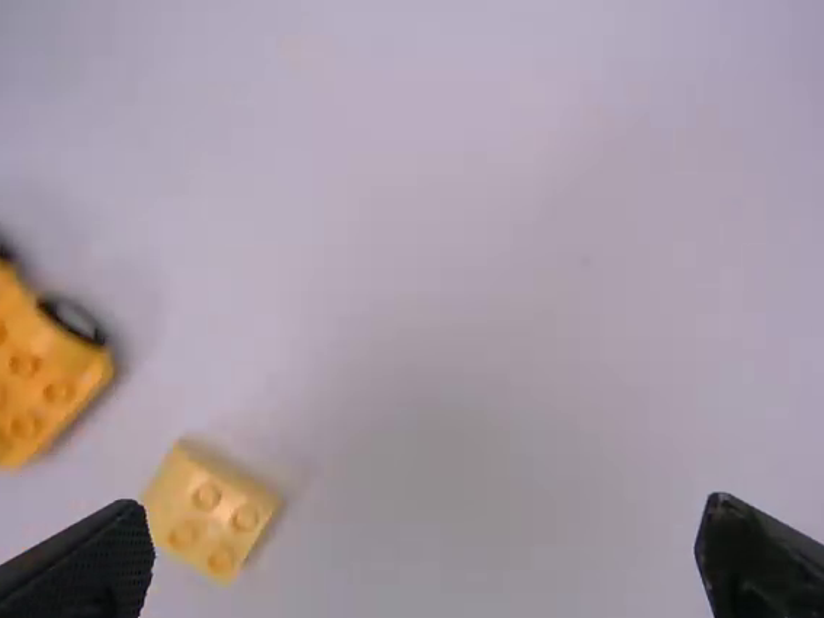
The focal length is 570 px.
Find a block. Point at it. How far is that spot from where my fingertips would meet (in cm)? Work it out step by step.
Where the fingertips would meet: pixel (423, 529), depth ≈ 9.5 cm
Block: pixel (211, 509), depth ≈ 20.3 cm
Forward = object depth - fingertip depth = 20.3 - 9.5 = 10.8 cm
Right of the fingertips ≈ -7.5 cm
Down from the fingertips ≈ 3.3 cm
Total distance = √(forward² + right² + down²) = √(10.8² + (-7.5)² + 3.3²) = 13.6 cm
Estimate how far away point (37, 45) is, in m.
0.228
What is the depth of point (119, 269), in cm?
22.5
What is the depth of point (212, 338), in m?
0.227
